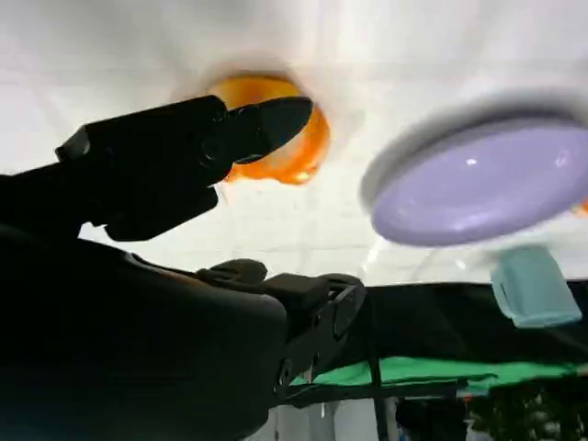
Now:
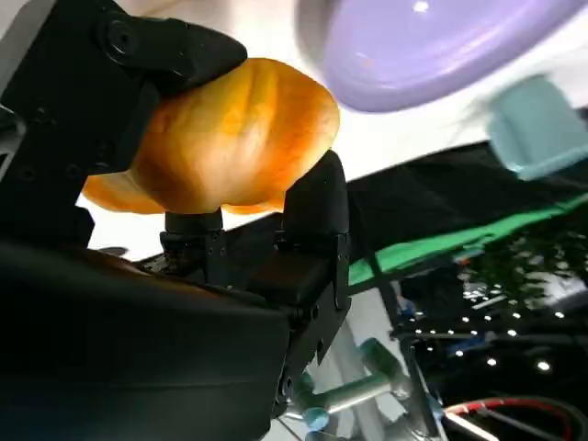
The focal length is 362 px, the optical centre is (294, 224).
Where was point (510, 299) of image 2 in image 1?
out of view
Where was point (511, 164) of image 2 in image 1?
[505, 310]
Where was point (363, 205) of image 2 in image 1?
[378, 312]
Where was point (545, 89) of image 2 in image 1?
[542, 257]
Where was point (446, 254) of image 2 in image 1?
[450, 385]
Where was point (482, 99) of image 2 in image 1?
[491, 251]
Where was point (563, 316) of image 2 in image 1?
out of view
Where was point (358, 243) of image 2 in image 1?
[364, 343]
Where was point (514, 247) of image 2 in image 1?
[529, 404]
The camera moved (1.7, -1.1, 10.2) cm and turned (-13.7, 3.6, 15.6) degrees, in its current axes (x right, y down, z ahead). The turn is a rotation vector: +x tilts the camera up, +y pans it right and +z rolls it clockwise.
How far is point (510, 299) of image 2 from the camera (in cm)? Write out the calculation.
In image 1: out of view, so can't triangulate
Depth ≈ 401.5 cm
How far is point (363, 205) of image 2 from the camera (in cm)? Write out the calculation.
In image 1: (378, 312)
Lens distortion: small
Without the rotation = (378, 312) rotated by (13.7, -3.6, -15.6) degrees = (361, 203)
Disparity in x = 361 - 363 = -2 px, too small to triangulate
Depth ≈ 93.0 cm
